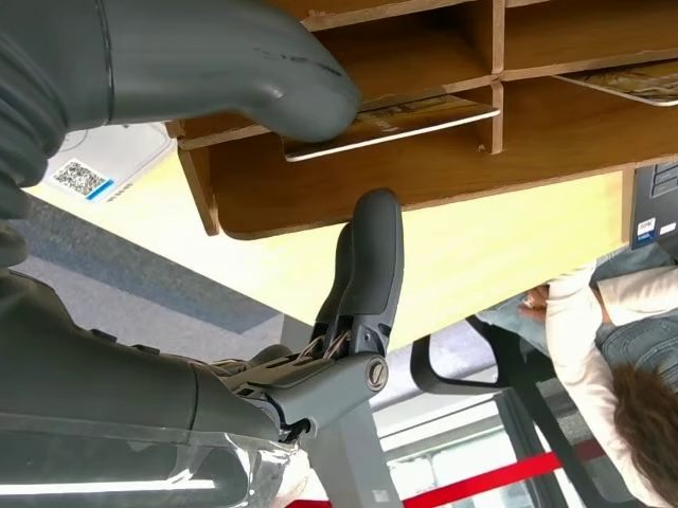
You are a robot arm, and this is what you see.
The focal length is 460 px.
Q: Camera distance of the QR label located at (84, 175)? Use mm.
A: 255 mm
Q: Camera distance of the organiser located at (524, 159)? Use mm.
A: 161 mm
Q: Camera distance of the spot at (493, 245)? Use mm.
A: 461 mm
Q: Camera distance of the spot at (221, 307)? Use mm.
A: 2061 mm
Q: Camera distance of the spot at (195, 179)? Use mm.
A: 145 mm
Q: Camera distance of the spot at (657, 35)? Use mm.
A: 152 mm
